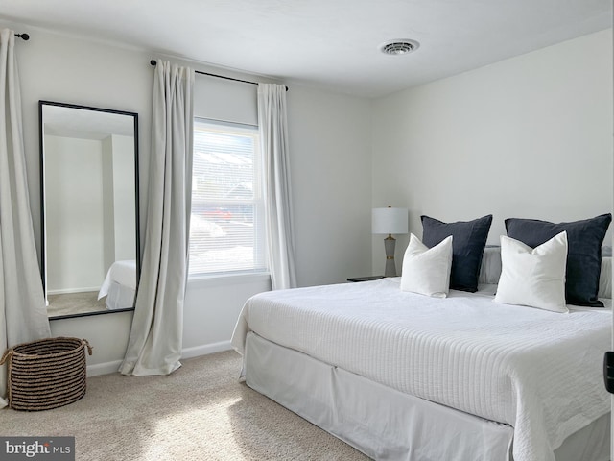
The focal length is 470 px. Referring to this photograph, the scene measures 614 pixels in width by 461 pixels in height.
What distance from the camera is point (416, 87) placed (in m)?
4.55

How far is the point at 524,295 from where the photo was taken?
104 inches

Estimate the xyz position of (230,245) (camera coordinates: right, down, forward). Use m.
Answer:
(-0.69, 0.13, 4.20)

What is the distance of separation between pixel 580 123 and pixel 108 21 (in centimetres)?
331

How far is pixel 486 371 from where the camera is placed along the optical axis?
1.78 metres

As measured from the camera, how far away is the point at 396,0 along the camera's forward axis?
276cm

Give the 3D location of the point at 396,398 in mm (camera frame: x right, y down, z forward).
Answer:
(414, 773, 2158)

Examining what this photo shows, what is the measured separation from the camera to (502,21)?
3.04m

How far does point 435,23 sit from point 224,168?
2074mm

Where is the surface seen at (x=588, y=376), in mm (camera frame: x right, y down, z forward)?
(1162, 604, 1928)

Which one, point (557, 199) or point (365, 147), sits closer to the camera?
point (557, 199)

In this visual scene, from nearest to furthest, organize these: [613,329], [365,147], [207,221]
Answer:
1. [613,329]
2. [207,221]
3. [365,147]

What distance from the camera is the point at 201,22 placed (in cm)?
308

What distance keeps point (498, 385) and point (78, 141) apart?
3127mm

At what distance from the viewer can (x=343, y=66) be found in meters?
3.99

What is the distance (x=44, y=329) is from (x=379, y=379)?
91.5 inches

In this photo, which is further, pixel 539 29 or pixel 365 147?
pixel 365 147

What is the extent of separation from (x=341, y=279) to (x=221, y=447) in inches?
106

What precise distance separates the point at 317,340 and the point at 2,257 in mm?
2068

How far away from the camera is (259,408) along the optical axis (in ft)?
9.29

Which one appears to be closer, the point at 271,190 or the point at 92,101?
the point at 92,101

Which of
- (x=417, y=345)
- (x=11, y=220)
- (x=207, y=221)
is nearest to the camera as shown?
(x=417, y=345)

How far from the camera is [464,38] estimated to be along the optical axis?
3340 mm
